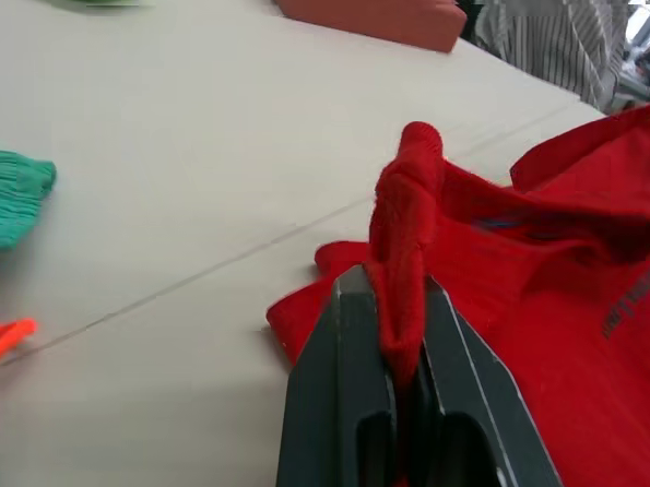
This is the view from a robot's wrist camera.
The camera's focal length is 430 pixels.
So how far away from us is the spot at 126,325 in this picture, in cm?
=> 15.6 cm
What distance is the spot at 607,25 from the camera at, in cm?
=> 79.1 cm
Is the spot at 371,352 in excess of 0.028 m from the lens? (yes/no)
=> yes
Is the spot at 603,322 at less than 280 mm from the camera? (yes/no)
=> yes
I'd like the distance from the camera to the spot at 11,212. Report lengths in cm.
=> 16.2 cm
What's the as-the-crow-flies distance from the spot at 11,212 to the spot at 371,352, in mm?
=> 162 mm
